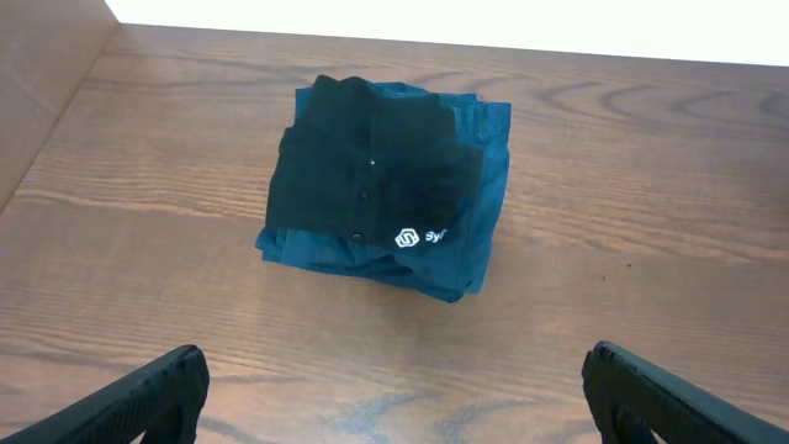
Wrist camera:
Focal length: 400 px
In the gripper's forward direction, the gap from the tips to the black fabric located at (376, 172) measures 329 mm.
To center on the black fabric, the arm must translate left.
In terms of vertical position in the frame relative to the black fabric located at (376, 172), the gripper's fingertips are further down.
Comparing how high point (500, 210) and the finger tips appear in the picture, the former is higher.
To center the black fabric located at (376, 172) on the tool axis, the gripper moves 22 mm left and 65 mm down.
